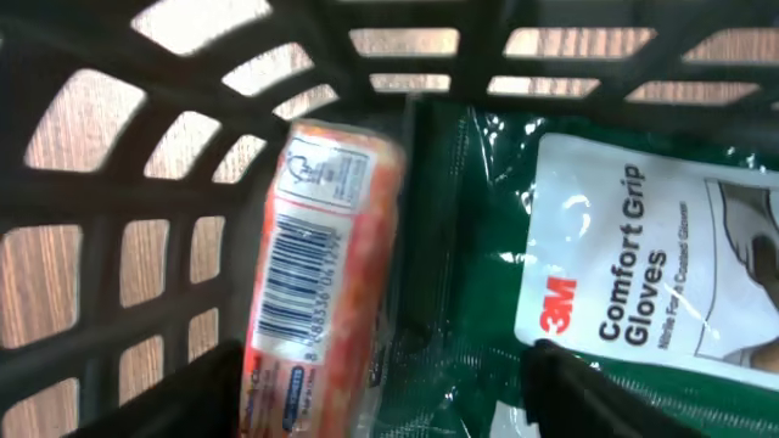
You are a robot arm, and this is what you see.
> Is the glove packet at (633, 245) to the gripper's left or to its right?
In this image, the glove packet at (633, 245) sits on the gripper's right.
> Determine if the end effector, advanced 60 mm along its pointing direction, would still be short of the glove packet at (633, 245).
No
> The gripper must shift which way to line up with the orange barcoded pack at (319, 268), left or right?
To center on the orange barcoded pack at (319, 268), the arm must translate left.
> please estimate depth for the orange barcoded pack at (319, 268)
The distance from the camera to the orange barcoded pack at (319, 268) is 75 mm.
